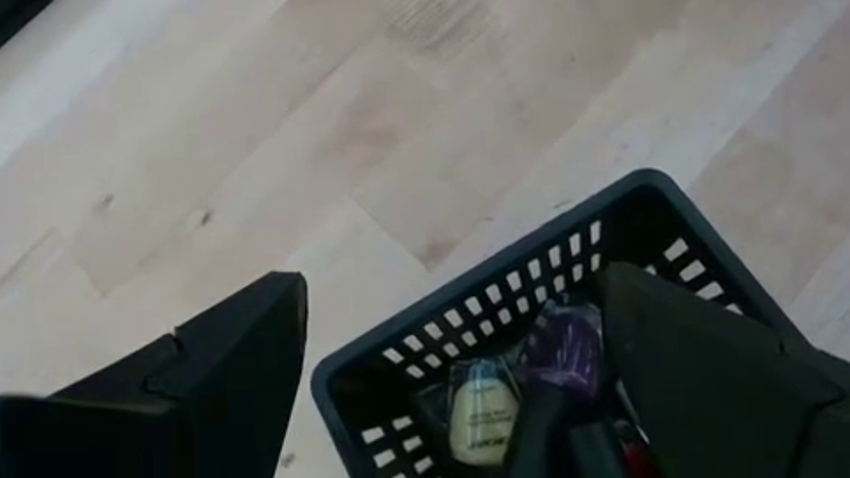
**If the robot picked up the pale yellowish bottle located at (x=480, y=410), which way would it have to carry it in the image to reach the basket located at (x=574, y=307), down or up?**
Up

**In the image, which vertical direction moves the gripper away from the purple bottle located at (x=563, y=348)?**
Up

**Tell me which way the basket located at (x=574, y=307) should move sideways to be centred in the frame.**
Left

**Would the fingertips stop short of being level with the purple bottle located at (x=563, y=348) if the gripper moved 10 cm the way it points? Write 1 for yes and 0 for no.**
0

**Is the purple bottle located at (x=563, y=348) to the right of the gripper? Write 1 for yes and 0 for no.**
1

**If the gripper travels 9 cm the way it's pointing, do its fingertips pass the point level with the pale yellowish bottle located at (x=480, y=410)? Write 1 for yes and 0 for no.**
1

